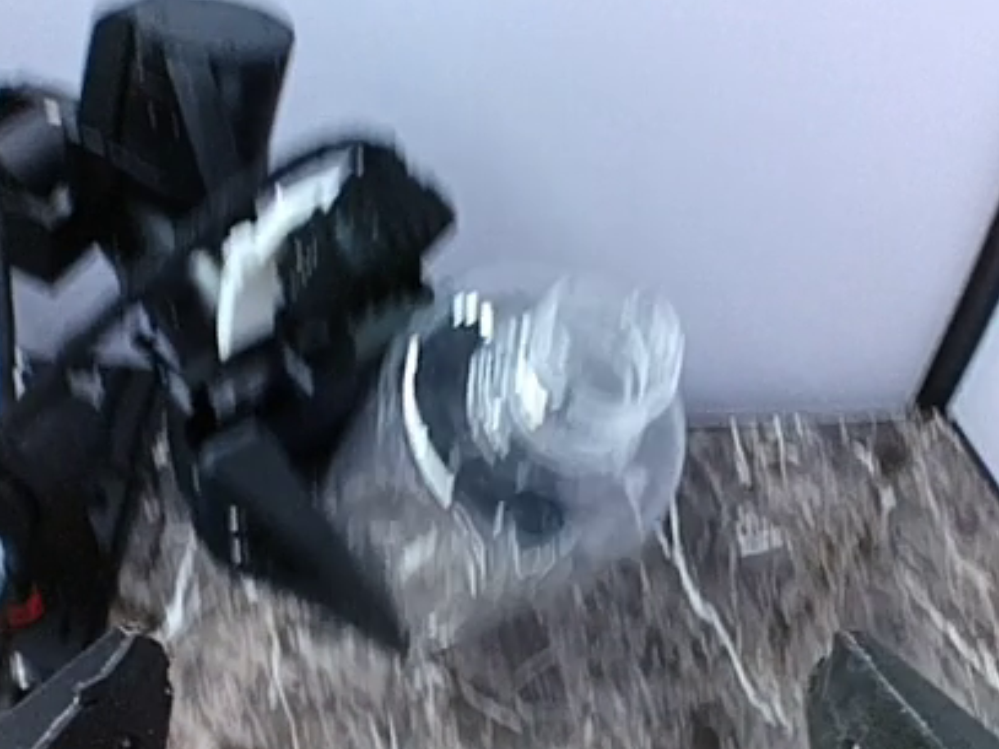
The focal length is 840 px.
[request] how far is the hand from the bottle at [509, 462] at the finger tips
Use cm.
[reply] 6.5 cm
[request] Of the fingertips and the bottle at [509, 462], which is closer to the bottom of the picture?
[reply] the fingertips
